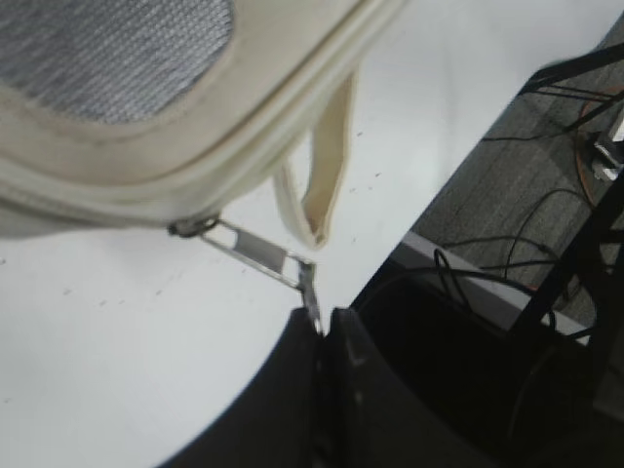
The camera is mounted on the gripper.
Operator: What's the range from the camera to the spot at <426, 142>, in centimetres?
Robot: 27.6 centimetres.
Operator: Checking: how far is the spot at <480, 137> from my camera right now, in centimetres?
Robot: 29.0 centimetres.
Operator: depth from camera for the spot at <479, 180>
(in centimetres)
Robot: 124.4 centimetres.
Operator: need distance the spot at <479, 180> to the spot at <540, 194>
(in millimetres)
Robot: 217 millimetres.
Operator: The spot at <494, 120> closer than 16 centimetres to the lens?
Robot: No.
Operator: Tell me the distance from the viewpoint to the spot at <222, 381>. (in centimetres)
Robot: 23.7 centimetres.
